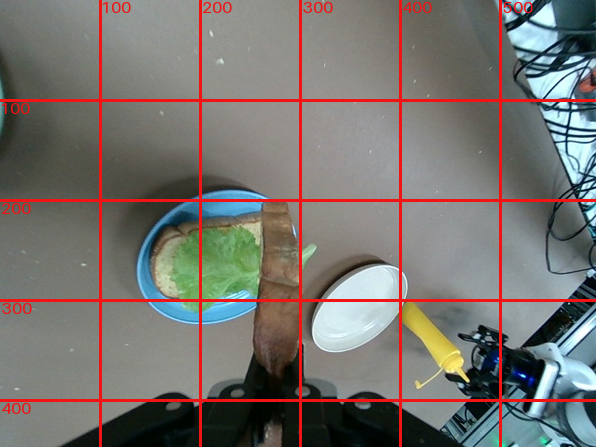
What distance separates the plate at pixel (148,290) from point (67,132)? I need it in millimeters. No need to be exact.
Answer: 195 millimeters
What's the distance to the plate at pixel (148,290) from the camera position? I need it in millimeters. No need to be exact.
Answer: 431 millimeters
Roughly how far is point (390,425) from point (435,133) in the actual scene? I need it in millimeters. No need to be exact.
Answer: 505 millimeters
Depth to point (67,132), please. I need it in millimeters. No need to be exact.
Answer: 325 millimeters
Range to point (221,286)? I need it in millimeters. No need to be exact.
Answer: 445 millimeters
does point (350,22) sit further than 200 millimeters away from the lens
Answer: Yes
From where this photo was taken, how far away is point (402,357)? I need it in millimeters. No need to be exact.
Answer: 878 millimeters
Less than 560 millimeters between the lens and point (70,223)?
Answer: Yes
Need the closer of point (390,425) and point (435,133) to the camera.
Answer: Point (390,425)
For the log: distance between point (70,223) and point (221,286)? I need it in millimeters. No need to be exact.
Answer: 176 millimeters
